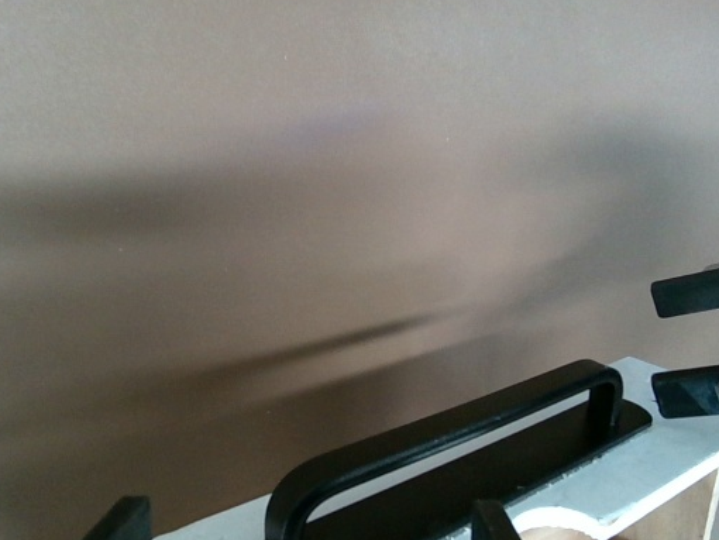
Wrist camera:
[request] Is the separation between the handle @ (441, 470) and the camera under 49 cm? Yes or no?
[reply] Yes.
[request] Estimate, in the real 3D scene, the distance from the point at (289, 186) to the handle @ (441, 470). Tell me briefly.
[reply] Best guess: 16.4 cm.
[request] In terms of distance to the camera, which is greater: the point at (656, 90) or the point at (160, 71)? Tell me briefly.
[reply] I'd go with the point at (656, 90).
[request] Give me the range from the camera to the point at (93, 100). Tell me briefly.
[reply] About 23.4 cm from the camera.
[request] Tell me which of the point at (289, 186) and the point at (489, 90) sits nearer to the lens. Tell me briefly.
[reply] The point at (289, 186), by the look of it.
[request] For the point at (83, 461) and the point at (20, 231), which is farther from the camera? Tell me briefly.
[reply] The more distant is the point at (83, 461).
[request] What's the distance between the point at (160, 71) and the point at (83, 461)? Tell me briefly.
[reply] It comes to 19.4 cm.
